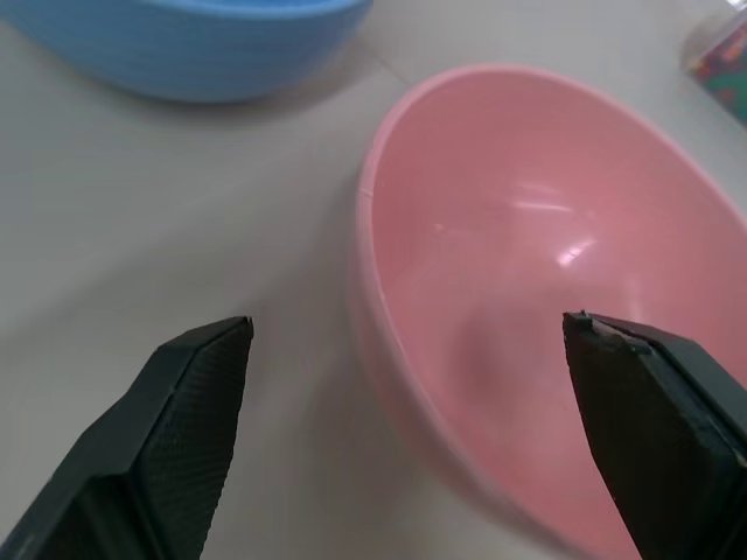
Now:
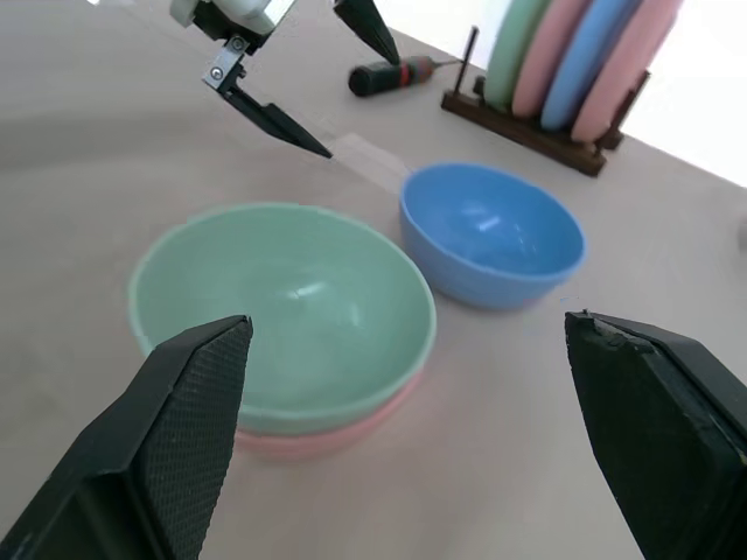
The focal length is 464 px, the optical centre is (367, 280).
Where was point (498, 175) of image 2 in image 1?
out of view
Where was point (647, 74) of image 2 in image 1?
out of view
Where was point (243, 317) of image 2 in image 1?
on the gripper
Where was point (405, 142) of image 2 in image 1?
out of view
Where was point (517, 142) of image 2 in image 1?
out of view
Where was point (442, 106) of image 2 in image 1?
out of view
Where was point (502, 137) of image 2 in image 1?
out of view
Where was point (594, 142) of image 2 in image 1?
out of view
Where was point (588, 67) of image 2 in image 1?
out of view
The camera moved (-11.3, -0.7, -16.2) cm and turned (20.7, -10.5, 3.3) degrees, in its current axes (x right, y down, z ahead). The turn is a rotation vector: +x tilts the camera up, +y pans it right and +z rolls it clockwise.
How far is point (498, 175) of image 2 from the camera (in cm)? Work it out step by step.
Match in image 1: out of view, so can't triangulate
Depth: about 36.3 cm
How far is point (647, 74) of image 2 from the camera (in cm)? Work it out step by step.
Match in image 1: out of view, so can't triangulate
Depth: about 48.7 cm
